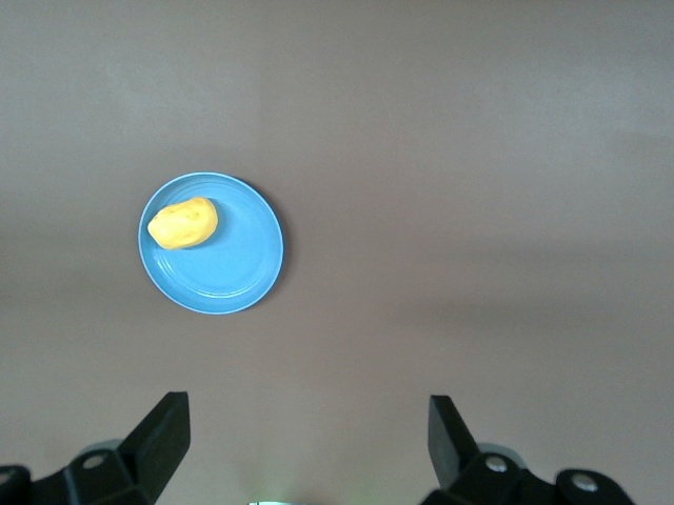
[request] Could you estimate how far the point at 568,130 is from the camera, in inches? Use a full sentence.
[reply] From the lens, the point at 568,130 is about 20.9in away.
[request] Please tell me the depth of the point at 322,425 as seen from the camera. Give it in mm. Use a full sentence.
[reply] Seen from the camera, the point at 322,425 lies at a depth of 646mm.
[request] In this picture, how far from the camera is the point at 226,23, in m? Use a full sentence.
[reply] From the viewpoint of this photo, the point at 226,23 is 0.508m away.
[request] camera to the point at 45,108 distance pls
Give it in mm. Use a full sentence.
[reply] The camera is separated from the point at 45,108 by 538mm.
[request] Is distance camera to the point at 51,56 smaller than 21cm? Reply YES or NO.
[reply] NO
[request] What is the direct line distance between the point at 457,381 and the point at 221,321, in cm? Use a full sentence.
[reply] Measured in 3D, the distance from the point at 457,381 to the point at 221,321 is 36.9cm.
